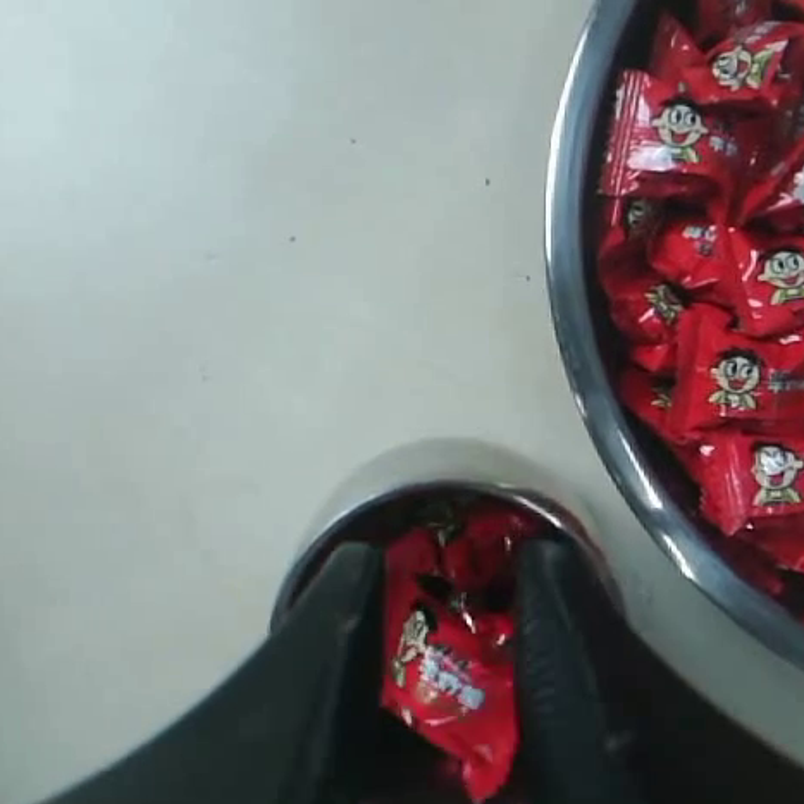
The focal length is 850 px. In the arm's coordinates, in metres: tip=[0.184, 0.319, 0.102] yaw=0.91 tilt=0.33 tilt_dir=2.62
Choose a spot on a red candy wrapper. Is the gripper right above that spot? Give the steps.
Red candy wrapper: pixel (761, 386)
Going straight down, the gripper lands at: (460, 527)
Error right in the image: about 0.070 m
Error up in the image: about 0.029 m
Image right, in the arm's axes = (cos(yaw), sin(yaw)) = (cos(0.91), sin(0.91)) = (0.614, 0.790)
Image up, in the arm's axes = (-sin(yaw), cos(yaw)) = (-0.790, 0.614)
Move = error right * image right + error up * image up = 0.070 * (0.614, 0.790) + 0.029 * (-0.790, 0.614) = (0.020, 0.073) m
New position = tip + move = (0.184, 0.319) + (0.020, 0.073) = (0.204, 0.392) m
Distance to move = sqrt(0.020^2 + 0.073^2) = 0.076 m
Lined up (within 0.02 m)? 0.076 >= 0.02, so no
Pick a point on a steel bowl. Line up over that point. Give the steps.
Steel bowl: pixel (620, 26)
Going straight down, the gripper lands at: (460, 527)
Error right in the image: about 0.035 m
Error up in the image: about 0.112 m
Image right, in the arm's axes = (cos(yaw), sin(yaw)) = (cos(0.91), sin(0.91)) = (0.614, 0.790)
Image up, in the arm's axes = (-sin(yaw), cos(yaw)) = (-0.790, 0.614)
Move = error right * image right + error up * image up = 0.035 * (0.614, 0.790) + 0.112 * (-0.790, 0.614) = (-0.067, 0.096) m
New position = tip + move = (0.184, 0.319) + (-0.067, 0.096) = (0.117, 0.415) m
Distance to move = sqrt((-0.067)^2 + 0.096^2) = 0.117 m
Lined up already (within 0.02 m)? 0.117 >= 0.02, so no
